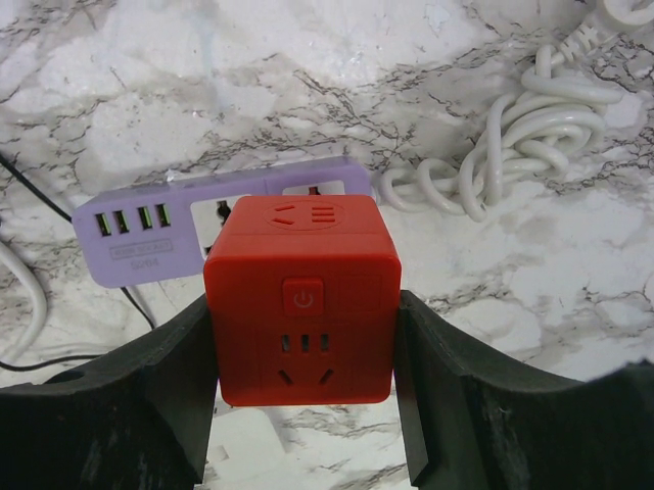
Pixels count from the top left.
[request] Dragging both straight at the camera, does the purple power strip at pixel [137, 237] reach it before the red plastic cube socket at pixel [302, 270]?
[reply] no
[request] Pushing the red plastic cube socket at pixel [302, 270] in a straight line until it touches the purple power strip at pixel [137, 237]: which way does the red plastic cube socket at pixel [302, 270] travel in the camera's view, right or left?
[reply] left
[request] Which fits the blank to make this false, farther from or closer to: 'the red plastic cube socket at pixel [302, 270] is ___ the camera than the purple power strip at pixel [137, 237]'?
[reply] farther from
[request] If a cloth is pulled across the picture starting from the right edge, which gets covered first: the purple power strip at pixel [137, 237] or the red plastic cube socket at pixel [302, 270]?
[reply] the red plastic cube socket
